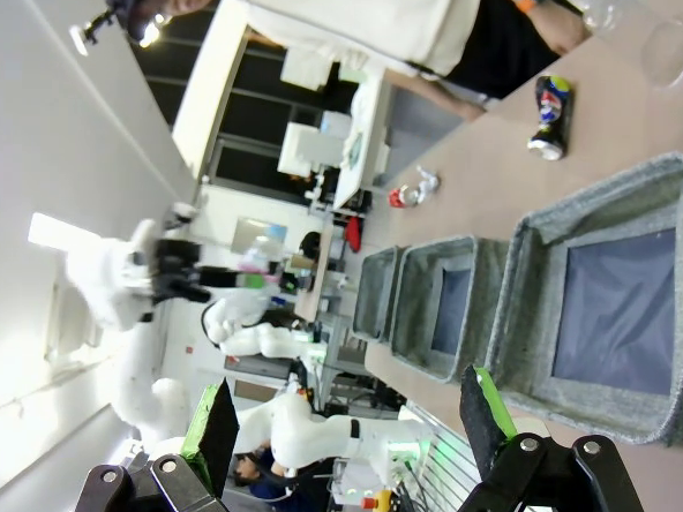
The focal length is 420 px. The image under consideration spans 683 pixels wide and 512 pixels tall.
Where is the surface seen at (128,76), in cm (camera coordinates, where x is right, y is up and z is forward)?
(-169.3, 145.9, 289.6)

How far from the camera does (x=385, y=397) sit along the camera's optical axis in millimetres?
2753

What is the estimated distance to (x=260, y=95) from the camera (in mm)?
5879

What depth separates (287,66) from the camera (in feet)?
18.499

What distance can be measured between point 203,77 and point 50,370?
4523 millimetres

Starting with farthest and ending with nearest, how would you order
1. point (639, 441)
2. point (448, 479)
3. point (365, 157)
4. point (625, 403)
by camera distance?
1. point (365, 157)
2. point (448, 479)
3. point (625, 403)
4. point (639, 441)

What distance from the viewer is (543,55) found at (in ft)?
2.466

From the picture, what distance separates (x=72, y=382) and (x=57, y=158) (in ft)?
5.513

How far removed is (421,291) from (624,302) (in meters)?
0.497

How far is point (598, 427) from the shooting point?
11.98 inches

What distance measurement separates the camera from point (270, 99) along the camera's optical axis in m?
5.904

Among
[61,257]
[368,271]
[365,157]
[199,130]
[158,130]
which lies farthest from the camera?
[199,130]

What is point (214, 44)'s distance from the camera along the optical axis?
18.033 ft

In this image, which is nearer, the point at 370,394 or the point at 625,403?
the point at 625,403

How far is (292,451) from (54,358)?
2.495 metres

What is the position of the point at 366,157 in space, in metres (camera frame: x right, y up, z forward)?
(0.122, 0.483, 2.037)

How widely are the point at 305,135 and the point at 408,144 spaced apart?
1588 millimetres

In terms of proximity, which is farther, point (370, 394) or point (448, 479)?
point (370, 394)

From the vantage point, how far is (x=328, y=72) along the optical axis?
5.633 metres

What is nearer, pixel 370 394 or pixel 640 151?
pixel 640 151

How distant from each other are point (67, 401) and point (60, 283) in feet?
3.041

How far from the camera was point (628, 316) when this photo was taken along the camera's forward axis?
35.4 centimetres

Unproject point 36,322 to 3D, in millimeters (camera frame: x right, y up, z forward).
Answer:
(-1965, -406, 2207)
